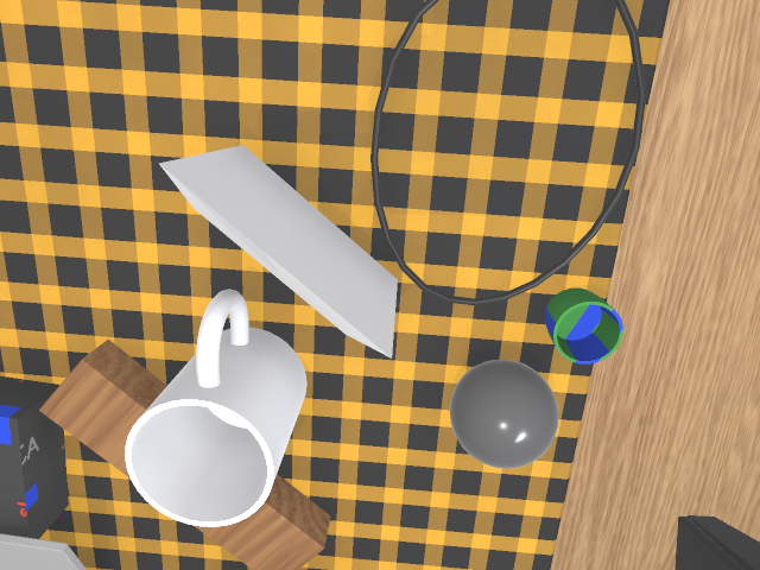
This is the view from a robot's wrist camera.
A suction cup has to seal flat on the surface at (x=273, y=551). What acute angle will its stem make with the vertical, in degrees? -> About 0°.
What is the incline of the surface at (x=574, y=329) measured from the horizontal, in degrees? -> About 0°.
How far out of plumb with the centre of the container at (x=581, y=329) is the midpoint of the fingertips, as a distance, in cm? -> About 11.2 centimeters.
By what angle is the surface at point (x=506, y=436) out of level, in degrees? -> About 10°.
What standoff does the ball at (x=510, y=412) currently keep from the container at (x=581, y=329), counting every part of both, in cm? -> About 1.5 centimeters.
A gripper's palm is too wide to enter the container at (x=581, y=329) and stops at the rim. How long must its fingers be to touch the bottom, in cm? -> About 2.4 centimeters.
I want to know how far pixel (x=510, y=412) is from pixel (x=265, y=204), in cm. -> About 15.1 centimeters.
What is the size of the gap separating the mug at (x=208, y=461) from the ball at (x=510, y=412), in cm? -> About 8.3 centimeters.
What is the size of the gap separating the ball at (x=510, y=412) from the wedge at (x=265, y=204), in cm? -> About 5.8 centimeters.
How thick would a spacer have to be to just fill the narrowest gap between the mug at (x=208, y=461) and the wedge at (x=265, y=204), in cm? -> About 1.9 centimeters.
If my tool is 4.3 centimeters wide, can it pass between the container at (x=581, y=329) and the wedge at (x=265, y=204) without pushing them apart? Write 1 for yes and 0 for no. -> 1
